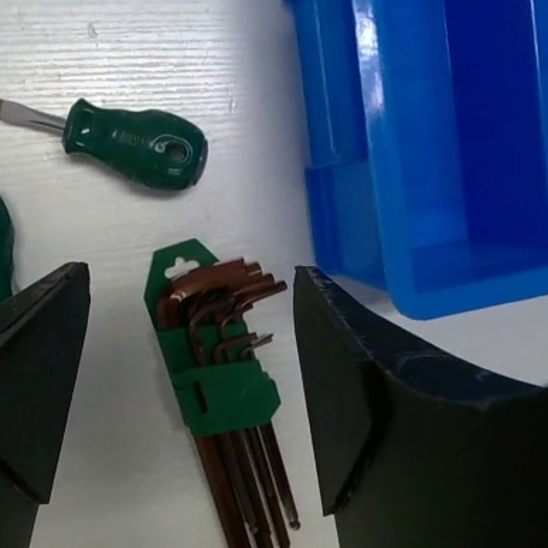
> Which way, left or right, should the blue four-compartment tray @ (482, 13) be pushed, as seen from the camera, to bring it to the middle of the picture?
left
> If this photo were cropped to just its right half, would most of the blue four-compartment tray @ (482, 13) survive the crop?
yes
